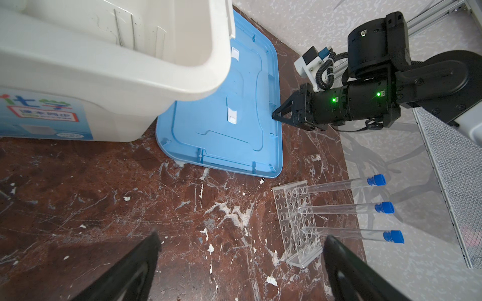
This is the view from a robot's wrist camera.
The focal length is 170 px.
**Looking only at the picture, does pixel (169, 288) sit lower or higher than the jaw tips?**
Lower

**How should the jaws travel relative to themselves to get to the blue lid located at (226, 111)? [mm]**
Left 21 mm; up 7 mm; forward 246 mm

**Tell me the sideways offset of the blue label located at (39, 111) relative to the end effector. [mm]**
Left 122 mm

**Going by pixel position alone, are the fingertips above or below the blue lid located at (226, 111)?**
Below

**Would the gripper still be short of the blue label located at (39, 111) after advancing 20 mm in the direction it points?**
Yes

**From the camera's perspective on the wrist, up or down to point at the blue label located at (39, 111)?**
Up

